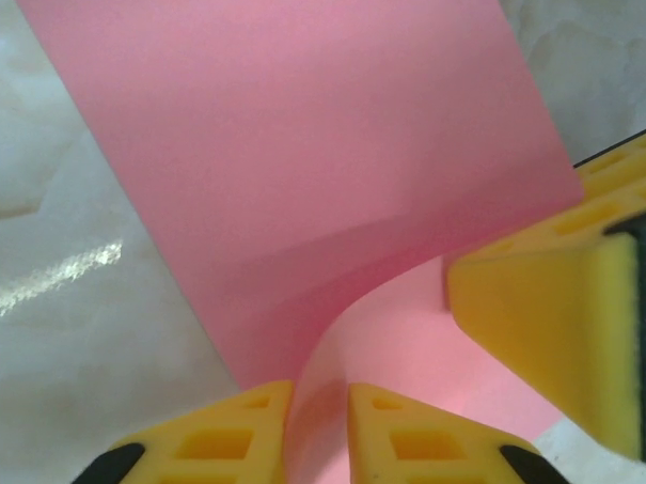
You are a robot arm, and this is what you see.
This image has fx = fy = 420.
how far away is pixel 629,40 from the camera in this shot
A: 7.7 cm B: 27.3 cm C: 14.5 cm

C: 14.5 cm

Estimate how far from the lens the paper seen at 304,150 is.
A: 17.8 cm B: 11.1 cm C: 28.5 cm D: 6.9 cm

B: 11.1 cm

i need the depth for pixel 488,410
A: 7.3 cm B: 4.1 cm C: 23.9 cm D: 13.2 cm

D: 13.2 cm

What's the distance from my viewpoint to pixel 112,449?
A: 11.0 cm B: 6.1 cm

B: 6.1 cm

